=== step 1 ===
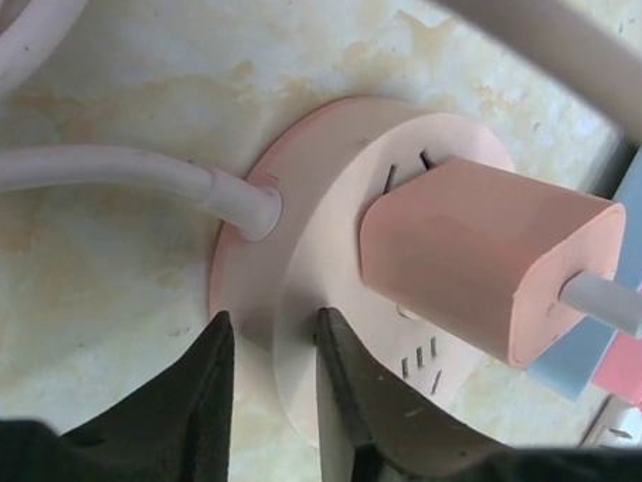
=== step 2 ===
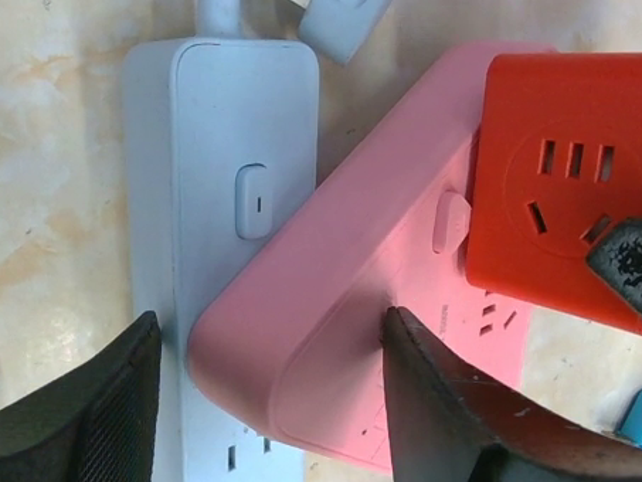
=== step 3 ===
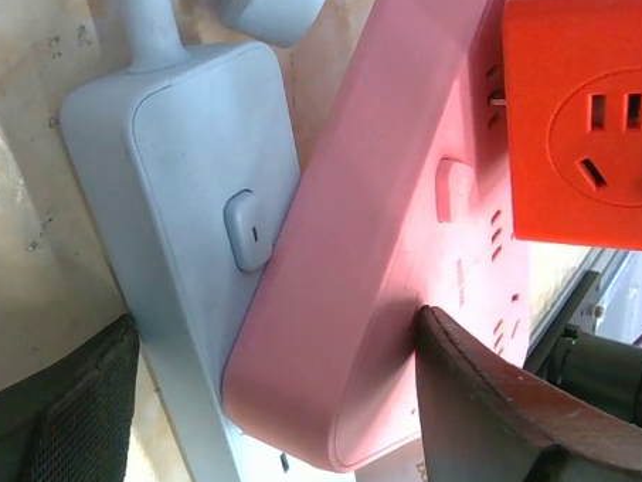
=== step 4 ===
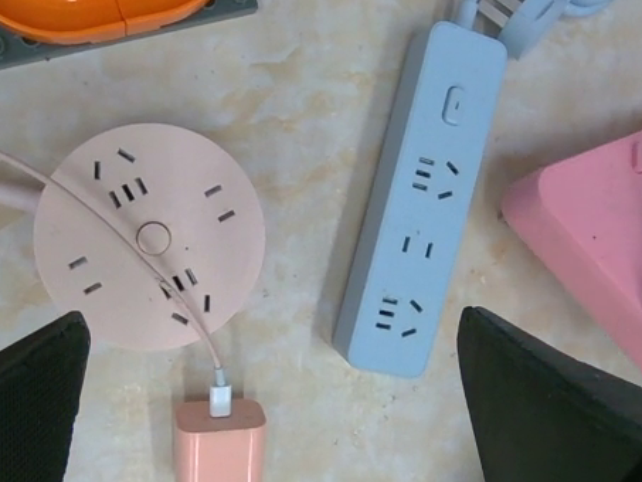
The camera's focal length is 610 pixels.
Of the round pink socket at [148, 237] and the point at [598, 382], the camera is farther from the round pink socket at [148, 237].
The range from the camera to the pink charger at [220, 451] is 11 inches.
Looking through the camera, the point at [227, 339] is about 12 inches away.
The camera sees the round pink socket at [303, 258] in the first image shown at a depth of 5 inches.
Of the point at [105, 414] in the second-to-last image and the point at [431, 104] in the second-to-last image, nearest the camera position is the point at [105, 414] in the second-to-last image.
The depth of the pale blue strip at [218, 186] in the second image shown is 6 inches.
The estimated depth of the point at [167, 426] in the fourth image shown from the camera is 12 inches.
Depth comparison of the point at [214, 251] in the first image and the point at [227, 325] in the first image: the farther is the point at [214, 251] in the first image.
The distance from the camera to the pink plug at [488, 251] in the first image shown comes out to 5 inches.
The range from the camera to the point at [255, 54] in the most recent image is 12 inches.
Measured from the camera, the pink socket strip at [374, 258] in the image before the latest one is 5 inches away.
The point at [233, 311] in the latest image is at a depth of 11 inches.
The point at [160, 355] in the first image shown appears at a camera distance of 6 inches.
